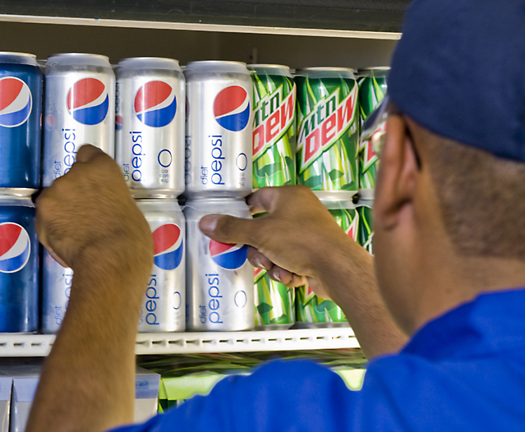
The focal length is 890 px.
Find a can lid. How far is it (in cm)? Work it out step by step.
Location: (78, 59)
Opposite edges: (47, 59), (108, 60)
Apparent size = sqrt((108 - 47)^2 + (60 - 59)^2) = 61 px
Physical size ≈ 5.2 cm
Depth = focal length * physical size / apparent size = 890 * 5.2 / 61 = 75.9 cm
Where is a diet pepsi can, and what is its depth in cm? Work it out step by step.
Location: (150, 125)
Opposite edges: (147, 57), (155, 196)
Apparent size = sqrt((155 - 147)^2 + (196 - 57)^2) = 139 px
Physical size ≈ 12.0 cm
Depth = focal length * physical size / apparent size = 890 * 12.0 / 139 = 76.8 cm
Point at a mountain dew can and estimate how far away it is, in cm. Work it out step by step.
Location: (305, 294)
Opposite edges: (313, 327), (345, 191)
Apparent size = sqrt((345 - 313)^2 + (327 - 191)^2) = 140 px
Physical size ≈ 13.1 cm
Depth = focal length * physical size / apparent size = 890 * 13.1 / 140 = 83.3 cm
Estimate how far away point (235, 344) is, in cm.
77.4
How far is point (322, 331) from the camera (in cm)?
81.1
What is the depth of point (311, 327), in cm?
83.0
